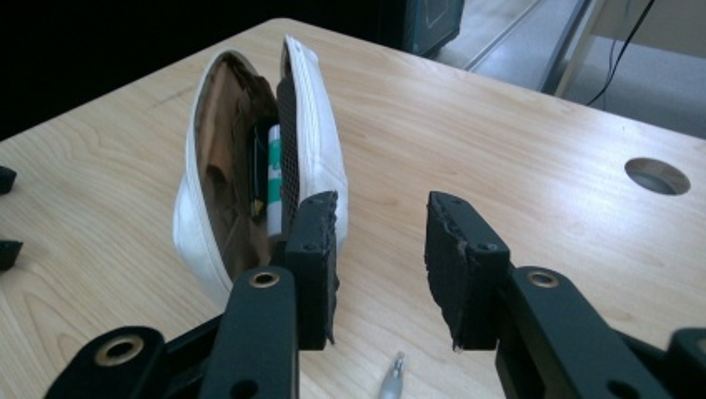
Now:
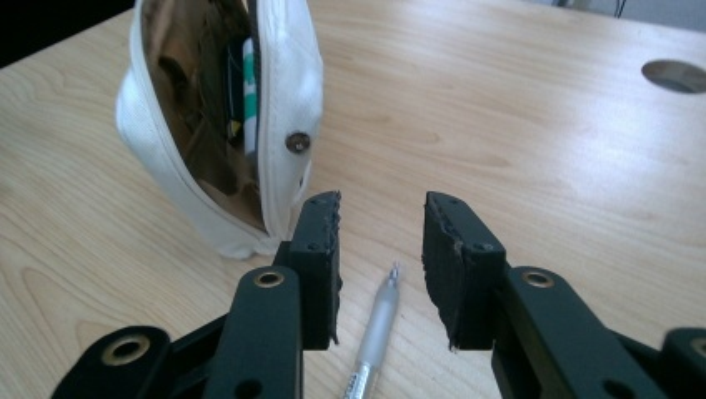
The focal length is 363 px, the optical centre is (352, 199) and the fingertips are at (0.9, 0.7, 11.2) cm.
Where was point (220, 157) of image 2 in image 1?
[247, 244]
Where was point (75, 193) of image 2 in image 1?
[107, 259]
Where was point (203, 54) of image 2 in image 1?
[236, 142]
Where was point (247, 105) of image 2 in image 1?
[270, 189]
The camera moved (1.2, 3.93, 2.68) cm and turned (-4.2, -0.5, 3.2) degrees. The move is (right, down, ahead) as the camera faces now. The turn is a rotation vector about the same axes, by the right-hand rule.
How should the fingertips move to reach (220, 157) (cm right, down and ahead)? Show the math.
In image 1: (247, 244)
Lens distortion: small
Without the rotation = (247, 244) rotated by (4.2, 0.5, -3.2) degrees = (253, 223)
Disparity in y = 223 − 157 = 66 px
Pixels from centre = 223 − 199 = 24 px
Depth = (focal length × move down − pixels from centre × move ahead) ÷ disparity = (363 × 3.93 − 24 × 2.68) ÷ 66 = (1426.59 − 64.32) ÷ 66 = 1362.27 ÷ 66 = 20.6 cm
Right of the camera = (x − centre x) × depth ÷ focal length = (220 − 352) × 20.6 ÷ 363 = -7.5 cm
Down from the camera = (y − centre y) × depth ÷ focal length = (157 − 199) × 20.6 ÷ 363 = -2.4 cm
Offset = (right, down, depth) − fingertips = (-7.5, -2.4, 20.6) − (0.9, 0.7, 11.2) = (-8.4, -3.1, 9.4) cm
If I closed now, would that point be between the fingertips? no
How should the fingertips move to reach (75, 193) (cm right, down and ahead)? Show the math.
In image 1: (107, 259)
Lens distortion: small
Without the rotation = (107, 259) rotated by (4.2, 0.5, -3.2) degrees = (117, 245)
Disparity in y = 245 − 193 = 52 px
Pixels from centre = 245 − 199 = 46 px
Depth = (focal length × move down − pixels from centre × move ahead) ÷ disparity = (363 × 3.93 − 46 × 2.68) ÷ 52 = (1426.59 − 123.28) ÷ 52 = 1303.31 ÷ 52 = 25.1 cm
Right of the camera ≈ -19.3 cm
Down from the camera ≈ -0.4 cm
Offset = (right, down, depth) − fingertips = (-19.3, -0.4, 25.1) − (0.9, 0.7, 11.2) = (-20.2, -1.1, 13.9) cm
If I closed now, would that point be between the fingertips? no
